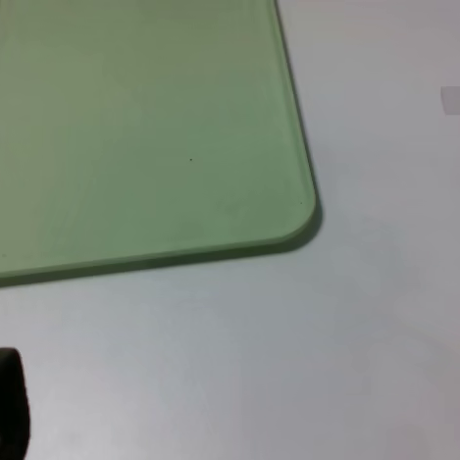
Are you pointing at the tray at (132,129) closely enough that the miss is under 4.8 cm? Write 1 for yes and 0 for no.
0
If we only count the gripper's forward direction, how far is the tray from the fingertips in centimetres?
~34.7 cm
